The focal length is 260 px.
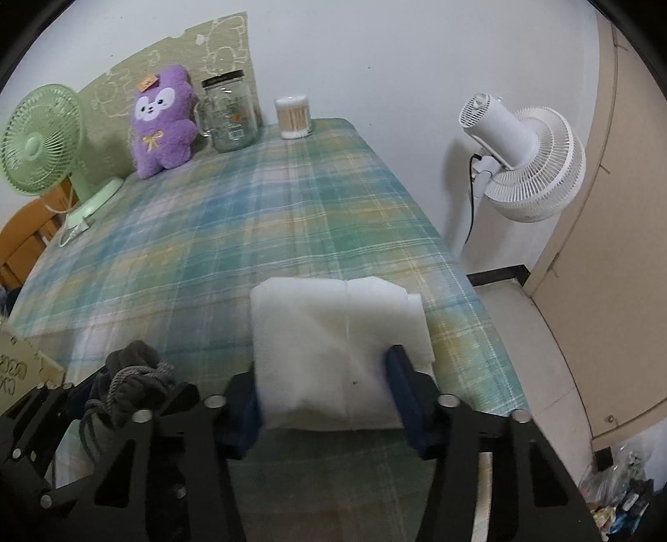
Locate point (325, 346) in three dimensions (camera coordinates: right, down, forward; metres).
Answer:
(-0.002, 0.024, 0.104)

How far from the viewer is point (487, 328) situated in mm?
134

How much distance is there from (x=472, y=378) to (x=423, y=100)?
586mm

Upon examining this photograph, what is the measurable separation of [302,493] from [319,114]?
0.582m

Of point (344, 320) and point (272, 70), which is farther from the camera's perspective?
point (272, 70)

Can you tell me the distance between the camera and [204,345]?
0.463 ft

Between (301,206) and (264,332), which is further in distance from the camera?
(301,206)

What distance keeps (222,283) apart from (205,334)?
4.2cm

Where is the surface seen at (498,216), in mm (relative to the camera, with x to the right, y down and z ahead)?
(593, -252, 748)

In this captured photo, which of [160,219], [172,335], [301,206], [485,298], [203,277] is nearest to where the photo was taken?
[172,335]

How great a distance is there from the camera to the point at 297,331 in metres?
0.105

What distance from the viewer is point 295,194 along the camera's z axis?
0.800 ft

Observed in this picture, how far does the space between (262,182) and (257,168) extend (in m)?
0.047

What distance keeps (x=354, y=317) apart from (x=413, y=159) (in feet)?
1.930

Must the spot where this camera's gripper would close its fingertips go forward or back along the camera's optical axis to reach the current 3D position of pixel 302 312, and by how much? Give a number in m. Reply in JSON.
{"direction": "back", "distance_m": 0.019}

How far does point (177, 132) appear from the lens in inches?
13.31

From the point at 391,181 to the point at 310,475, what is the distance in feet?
0.856

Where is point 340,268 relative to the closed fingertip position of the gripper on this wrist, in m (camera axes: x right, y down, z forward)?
(0.005, -0.049, 0.044)

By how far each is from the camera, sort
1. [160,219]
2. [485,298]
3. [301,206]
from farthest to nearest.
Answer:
1. [485,298]
2. [160,219]
3. [301,206]

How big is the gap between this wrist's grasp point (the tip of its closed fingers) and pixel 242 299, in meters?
0.073

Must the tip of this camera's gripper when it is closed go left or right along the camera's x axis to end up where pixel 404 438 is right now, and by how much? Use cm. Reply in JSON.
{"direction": "right", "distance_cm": 3.3}

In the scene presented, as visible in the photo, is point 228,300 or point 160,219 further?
point 160,219

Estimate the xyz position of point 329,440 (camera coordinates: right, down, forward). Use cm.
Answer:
(-0.1, 7.1, 10.5)

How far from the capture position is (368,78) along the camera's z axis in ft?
1.304

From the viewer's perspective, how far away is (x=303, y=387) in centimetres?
9.4

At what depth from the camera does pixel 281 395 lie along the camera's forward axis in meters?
0.091

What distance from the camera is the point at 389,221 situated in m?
0.204
